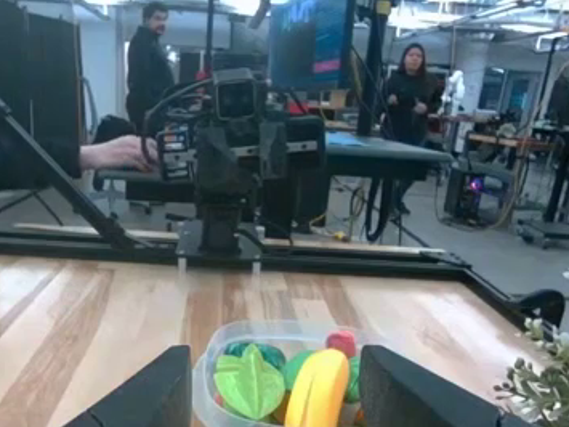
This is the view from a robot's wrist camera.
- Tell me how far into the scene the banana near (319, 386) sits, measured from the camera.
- roughly 13.5 inches
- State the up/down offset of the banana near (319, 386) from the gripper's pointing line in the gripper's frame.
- down: 5.2 inches
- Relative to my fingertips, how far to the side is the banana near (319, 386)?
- right: 1.9 inches
